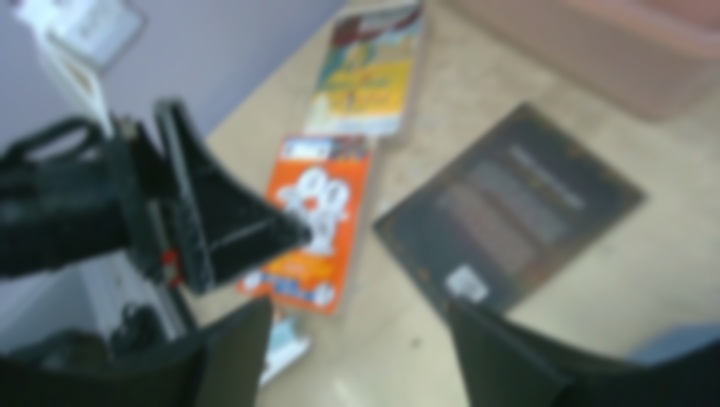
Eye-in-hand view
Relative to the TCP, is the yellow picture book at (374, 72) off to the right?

Yes

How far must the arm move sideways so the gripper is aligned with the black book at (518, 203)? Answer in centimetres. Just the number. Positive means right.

15.0

